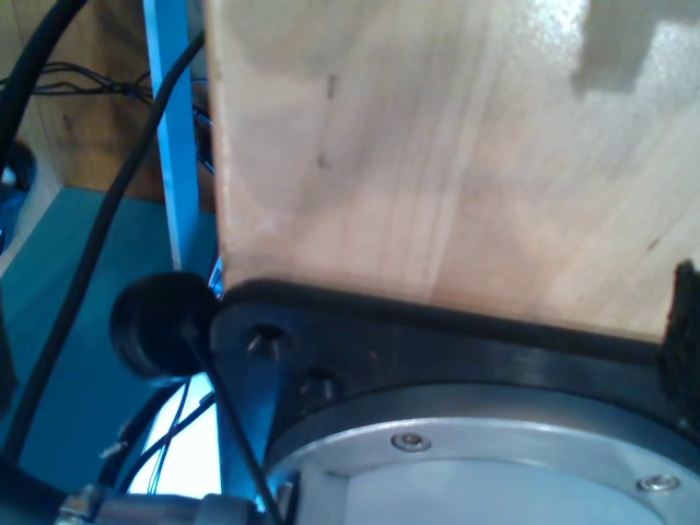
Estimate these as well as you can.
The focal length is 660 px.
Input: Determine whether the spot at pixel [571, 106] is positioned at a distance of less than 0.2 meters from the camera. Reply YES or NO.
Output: YES
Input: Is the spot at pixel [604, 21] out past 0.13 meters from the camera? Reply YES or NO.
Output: NO
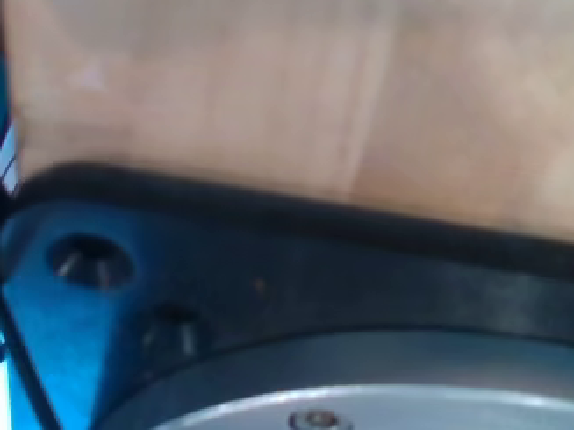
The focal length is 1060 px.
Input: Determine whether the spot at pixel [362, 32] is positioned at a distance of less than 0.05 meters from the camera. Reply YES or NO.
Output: NO
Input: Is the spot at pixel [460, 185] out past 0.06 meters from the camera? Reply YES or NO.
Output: YES
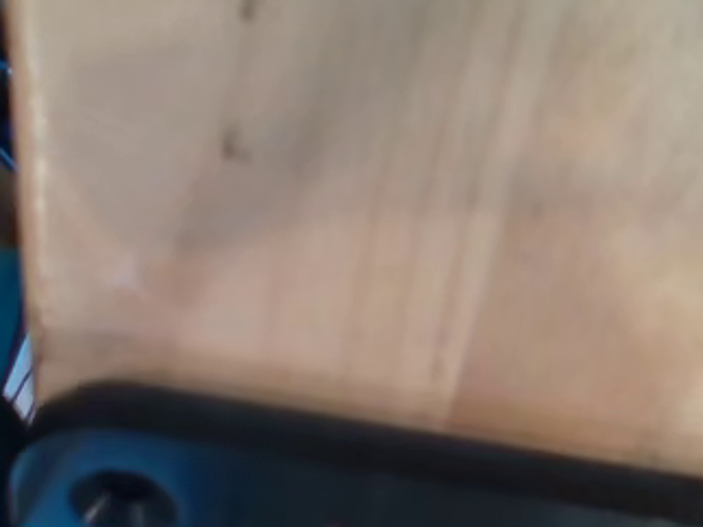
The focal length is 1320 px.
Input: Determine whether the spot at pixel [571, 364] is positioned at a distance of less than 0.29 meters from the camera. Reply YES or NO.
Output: YES
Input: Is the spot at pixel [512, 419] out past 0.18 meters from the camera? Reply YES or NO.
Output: NO
